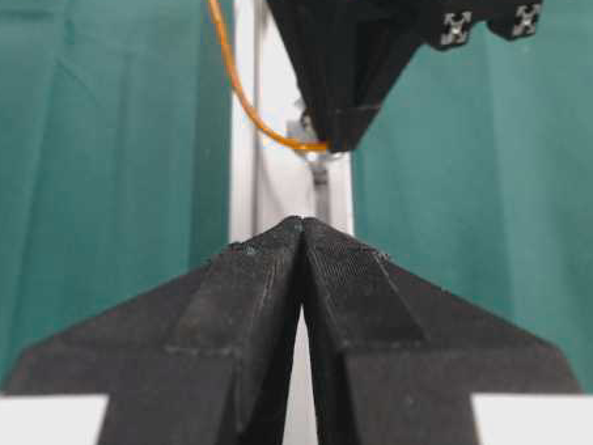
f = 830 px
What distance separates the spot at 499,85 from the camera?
474 millimeters
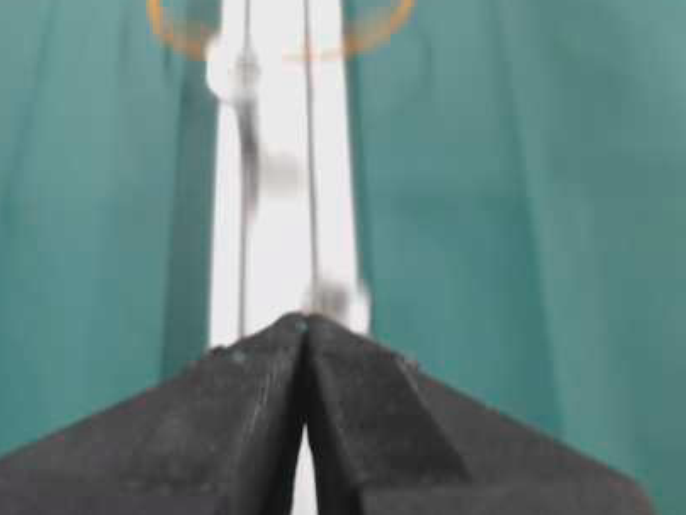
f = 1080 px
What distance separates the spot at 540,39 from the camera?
597 millimeters
